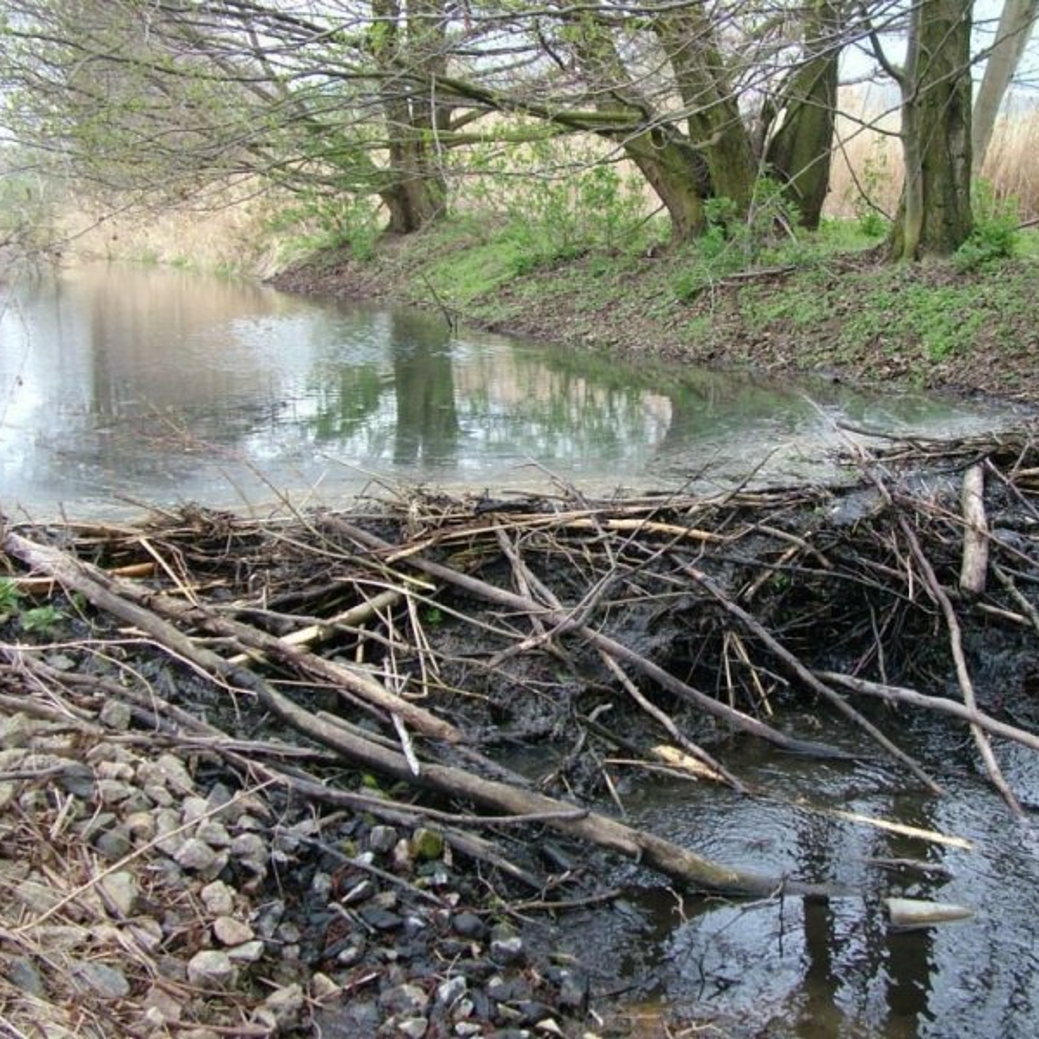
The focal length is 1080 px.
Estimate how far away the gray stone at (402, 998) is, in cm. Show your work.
Opposite edges: (380, 999), (429, 999)
True size: about 12.4 cm
Apparent size = 429 - 380 = 49 px
Distance from the camera = focal length * true size / apparent size = 1080 * 12.4 / 49 = 273.3 cm
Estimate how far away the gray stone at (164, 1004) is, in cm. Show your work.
Opposite edges: (142, 1006), (181, 1006)
True size: about 9.0 cm
Apparent size = 181 - 142 = 39 px
Distance from the camera = focal length * true size / apparent size = 1080 * 9.0 / 39 = 249.2 cm
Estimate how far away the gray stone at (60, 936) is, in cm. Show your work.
Opposite edges: (31, 935), (89, 937)
True size: about 13.5 cm
Apparent size = sqrt((89 - 31)^2 + (937 - 935)^2) = 58 px
Distance from the camera = focal length * true size / apparent size = 1080 * 13.5 / 58 = 251.4 cm
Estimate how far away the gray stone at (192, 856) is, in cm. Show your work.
Opposite edges: (183, 840), (213, 865)
True size: about 10.6 cm
Apparent size = sqrt((213 - 183)^2 + (865 - 840)^2) = 39 px
Distance from the camera = focal length * true size / apparent size = 1080 * 10.6 / 39 = 293.5 cm
